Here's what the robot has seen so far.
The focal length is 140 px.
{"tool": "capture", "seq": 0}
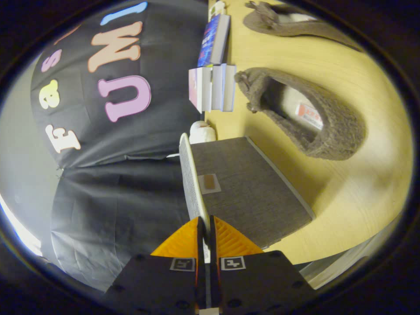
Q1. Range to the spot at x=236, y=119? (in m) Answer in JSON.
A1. {"result_m": 0.417}

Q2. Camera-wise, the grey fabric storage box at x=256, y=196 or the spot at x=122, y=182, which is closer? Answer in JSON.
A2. {"result": "grey fabric storage box at x=256, y=196"}

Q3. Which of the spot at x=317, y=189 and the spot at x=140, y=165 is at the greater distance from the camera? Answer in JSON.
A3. {"result": "spot at x=140, y=165"}

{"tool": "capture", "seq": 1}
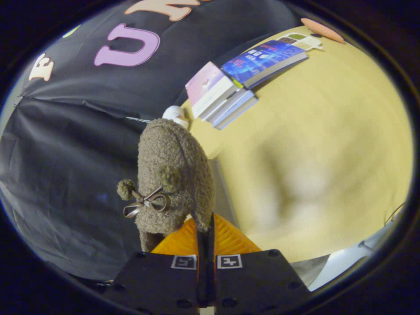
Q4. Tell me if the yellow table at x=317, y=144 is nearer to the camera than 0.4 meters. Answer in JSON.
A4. {"result": true}

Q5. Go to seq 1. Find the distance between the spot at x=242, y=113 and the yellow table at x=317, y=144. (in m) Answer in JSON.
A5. {"result_m": 0.251}

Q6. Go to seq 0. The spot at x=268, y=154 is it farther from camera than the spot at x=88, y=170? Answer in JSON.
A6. {"result": false}

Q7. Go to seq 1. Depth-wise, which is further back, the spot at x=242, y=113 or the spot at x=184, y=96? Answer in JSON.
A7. {"result": "spot at x=184, y=96"}

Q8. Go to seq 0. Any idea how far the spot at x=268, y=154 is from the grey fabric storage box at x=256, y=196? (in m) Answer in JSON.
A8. {"result_m": 0.131}

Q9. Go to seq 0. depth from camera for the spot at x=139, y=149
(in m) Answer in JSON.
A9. {"result_m": 0.944}

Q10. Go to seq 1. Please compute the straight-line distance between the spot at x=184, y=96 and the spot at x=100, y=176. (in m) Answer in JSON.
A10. {"result_m": 0.702}

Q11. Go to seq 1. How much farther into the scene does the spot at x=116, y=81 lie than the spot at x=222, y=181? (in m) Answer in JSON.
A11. {"result_m": 0.155}

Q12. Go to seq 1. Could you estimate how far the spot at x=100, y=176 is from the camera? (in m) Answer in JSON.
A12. {"result_m": 0.558}

